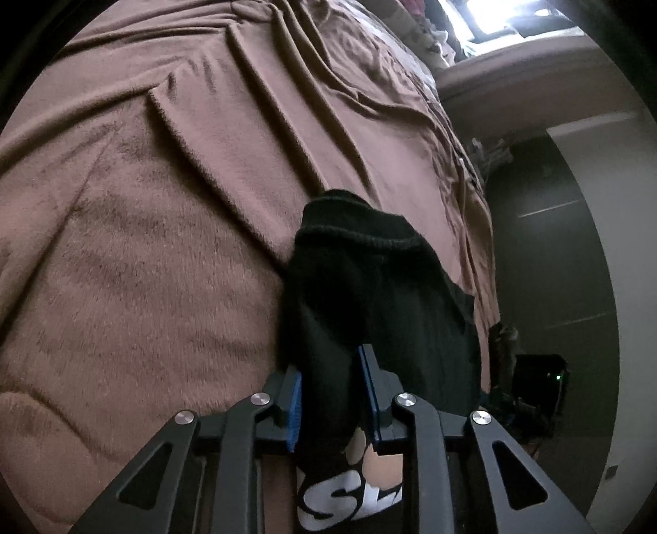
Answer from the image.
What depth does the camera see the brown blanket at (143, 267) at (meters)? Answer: 0.070
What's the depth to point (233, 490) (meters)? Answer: 0.041
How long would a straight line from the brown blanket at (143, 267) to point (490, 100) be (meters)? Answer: 1.646
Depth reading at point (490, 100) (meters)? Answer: 0.918
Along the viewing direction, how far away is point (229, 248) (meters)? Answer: 0.097
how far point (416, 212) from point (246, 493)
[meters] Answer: 0.275
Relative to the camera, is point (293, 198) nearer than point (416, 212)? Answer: yes
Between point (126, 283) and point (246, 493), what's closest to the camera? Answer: point (246, 493)
